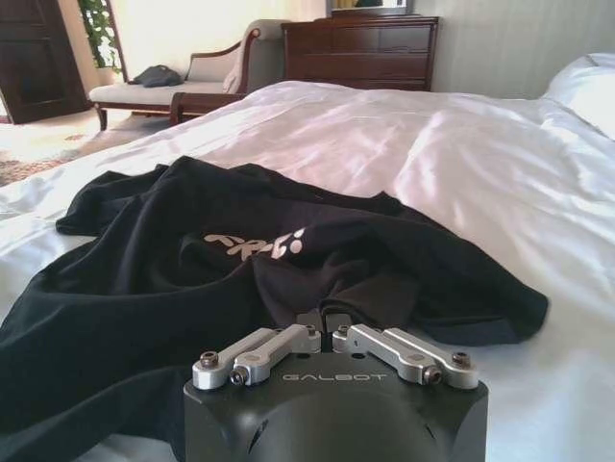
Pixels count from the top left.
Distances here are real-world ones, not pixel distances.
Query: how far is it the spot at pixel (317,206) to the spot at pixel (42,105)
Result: 4.670m
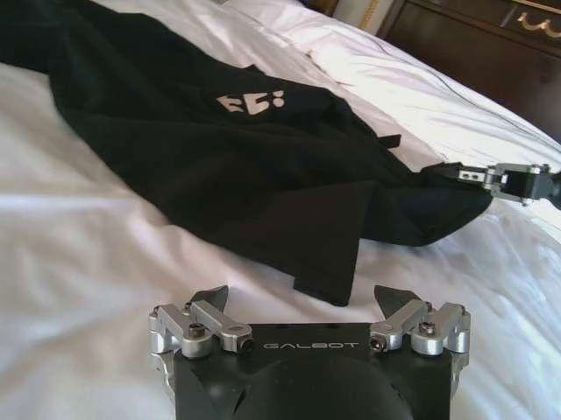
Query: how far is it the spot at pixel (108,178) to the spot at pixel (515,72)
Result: 1.788m
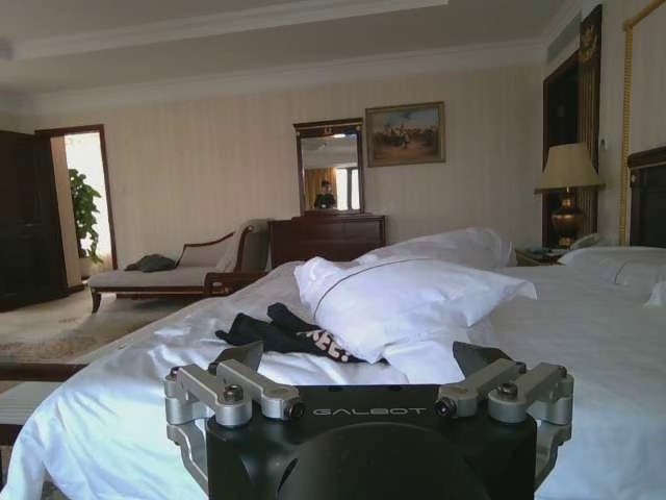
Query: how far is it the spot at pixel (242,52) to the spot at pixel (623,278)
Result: 3.450m
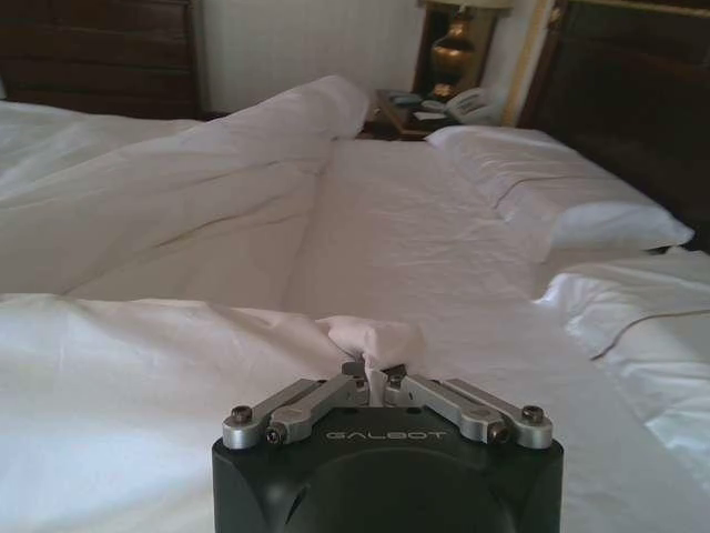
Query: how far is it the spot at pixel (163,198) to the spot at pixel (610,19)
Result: 1.384m
